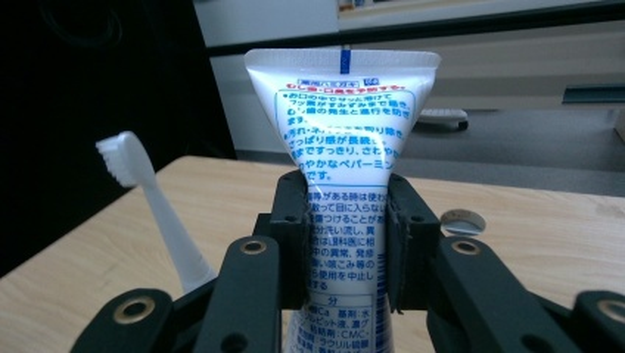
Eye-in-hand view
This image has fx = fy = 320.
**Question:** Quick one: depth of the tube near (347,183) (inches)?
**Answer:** 3.4

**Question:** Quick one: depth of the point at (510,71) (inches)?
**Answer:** 44.4

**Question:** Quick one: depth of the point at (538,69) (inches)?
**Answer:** 42.9

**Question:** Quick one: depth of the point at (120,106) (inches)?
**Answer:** 52.5

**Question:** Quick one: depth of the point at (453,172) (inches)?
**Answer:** 56.0

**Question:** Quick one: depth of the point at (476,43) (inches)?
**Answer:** 44.2

